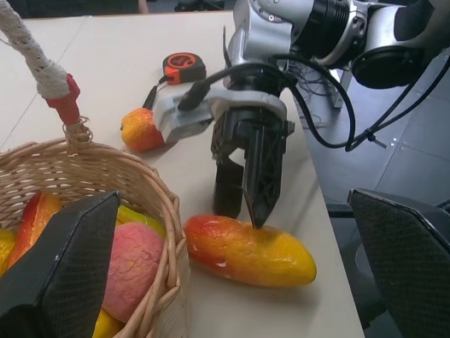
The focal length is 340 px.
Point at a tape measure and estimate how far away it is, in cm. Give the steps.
Pixel: (184, 68)
Edges: (163, 71), (203, 63)
Apparent size = sqrt((203 - 163)^2 + (71 - 63)^2) = 41 px
Actual size: about 6.3 cm
Distance = focal length * actual size / apparent size = 340 * 6.3 / 41 = 52.2 cm
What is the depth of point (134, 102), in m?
0.526
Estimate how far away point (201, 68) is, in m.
0.516
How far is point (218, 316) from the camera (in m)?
0.282
